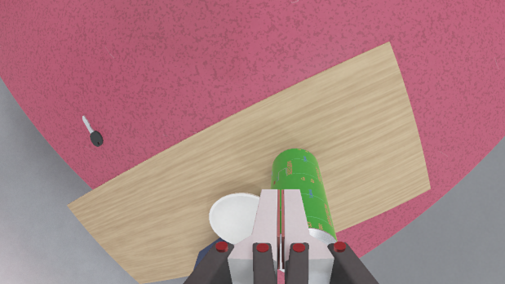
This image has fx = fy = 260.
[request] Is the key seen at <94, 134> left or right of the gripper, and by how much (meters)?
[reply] About 0.246 meters to the left.
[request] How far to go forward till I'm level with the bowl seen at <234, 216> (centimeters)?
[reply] 15.2 centimeters more.
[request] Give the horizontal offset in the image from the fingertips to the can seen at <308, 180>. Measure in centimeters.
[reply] Something like 2.4 centimeters to the right.
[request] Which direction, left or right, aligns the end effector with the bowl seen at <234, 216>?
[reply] The answer is left.
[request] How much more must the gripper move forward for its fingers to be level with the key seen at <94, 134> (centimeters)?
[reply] Still 15.2 centimeters.
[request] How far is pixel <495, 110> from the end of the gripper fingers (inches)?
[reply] Around 13.0 inches to pixel <495, 110>.
